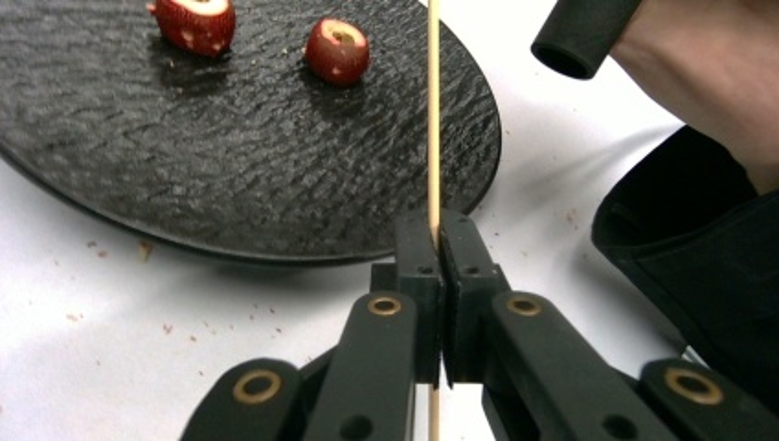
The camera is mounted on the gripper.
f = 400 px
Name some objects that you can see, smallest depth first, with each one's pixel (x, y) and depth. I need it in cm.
black slate plate: [243, 153]; 14.4 cm
red strawberry: [195, 26]; 15.4 cm
red strawberry: [337, 50]; 17.5 cm

